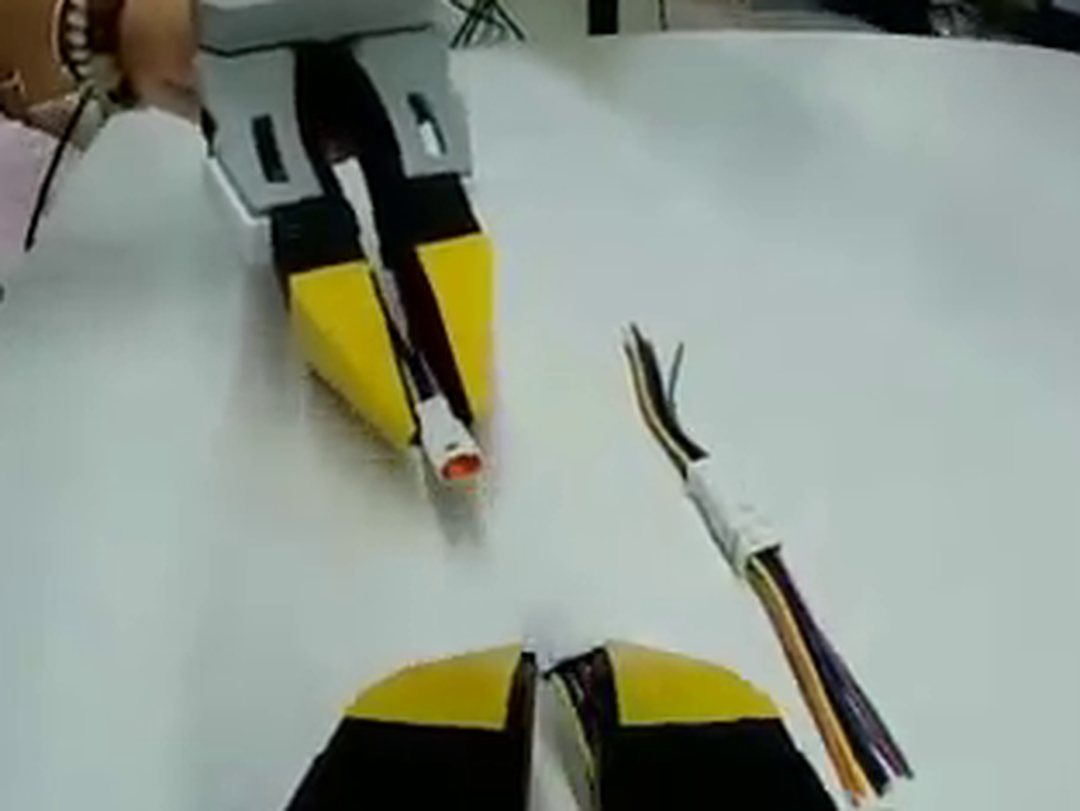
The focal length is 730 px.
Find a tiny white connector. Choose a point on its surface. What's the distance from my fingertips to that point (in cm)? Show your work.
Where the fingertips would meet: pixel (608, 628), depth ≈ 12.8 cm
Tiny white connector: pixel (457, 460), depth ≈ 17.2 cm
Ahead = object depth - fingertip depth = 17.2 - 12.8 = 4.4 cm
Right of the fingertips ≈ -3.3 cm
Down from the fingertips ≈ -2.4 cm
Straight-line distance = √(ahead² + right² + down²) = √(4.4² + (-3.3)² + (-2.4)²) = 6.0 cm
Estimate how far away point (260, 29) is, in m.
0.191
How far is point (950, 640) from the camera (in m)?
0.148
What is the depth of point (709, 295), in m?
0.270
